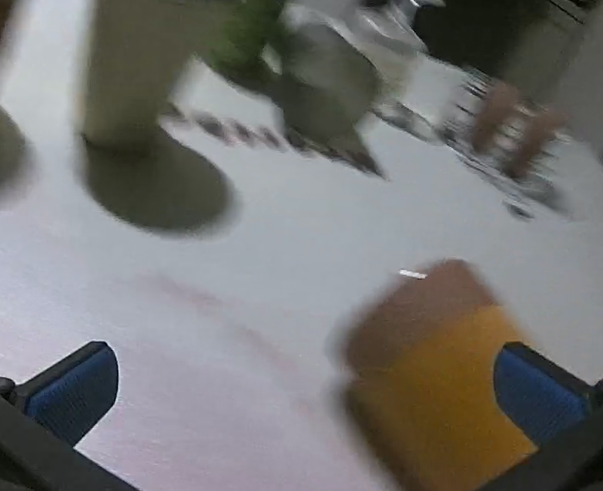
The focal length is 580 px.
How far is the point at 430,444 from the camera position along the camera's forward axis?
204 mm

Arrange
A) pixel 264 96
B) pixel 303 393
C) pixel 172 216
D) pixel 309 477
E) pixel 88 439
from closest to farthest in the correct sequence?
pixel 88 439, pixel 309 477, pixel 303 393, pixel 172 216, pixel 264 96

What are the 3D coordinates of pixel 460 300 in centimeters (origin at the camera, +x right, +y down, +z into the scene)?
(6.1, 2.1, 21.4)

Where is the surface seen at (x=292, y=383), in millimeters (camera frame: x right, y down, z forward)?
(-4, 60, 245)

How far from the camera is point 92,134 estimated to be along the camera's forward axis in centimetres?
31.0

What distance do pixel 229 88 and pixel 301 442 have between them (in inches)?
11.96

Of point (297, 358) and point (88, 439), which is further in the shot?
point (297, 358)

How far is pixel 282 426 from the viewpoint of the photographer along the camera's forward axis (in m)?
0.23

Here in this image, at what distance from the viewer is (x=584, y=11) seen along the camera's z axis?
1.94 m

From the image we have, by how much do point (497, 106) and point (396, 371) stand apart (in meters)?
0.39

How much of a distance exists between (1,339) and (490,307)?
0.620 feet

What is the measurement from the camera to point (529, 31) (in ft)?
7.23

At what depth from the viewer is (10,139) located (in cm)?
28.3

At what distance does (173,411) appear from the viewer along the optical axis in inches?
8.24

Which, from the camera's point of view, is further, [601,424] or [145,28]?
[145,28]

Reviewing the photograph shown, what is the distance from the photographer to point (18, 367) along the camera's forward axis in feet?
0.63

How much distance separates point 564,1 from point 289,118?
214.7 cm

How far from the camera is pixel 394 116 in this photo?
1.800ft

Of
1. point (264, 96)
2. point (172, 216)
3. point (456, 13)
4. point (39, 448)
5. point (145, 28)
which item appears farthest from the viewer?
point (456, 13)

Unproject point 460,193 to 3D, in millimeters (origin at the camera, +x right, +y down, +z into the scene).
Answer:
(136, -44, 478)

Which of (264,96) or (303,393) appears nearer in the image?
(303,393)

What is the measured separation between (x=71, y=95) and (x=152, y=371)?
209 mm

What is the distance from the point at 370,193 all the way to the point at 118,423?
0.26 metres
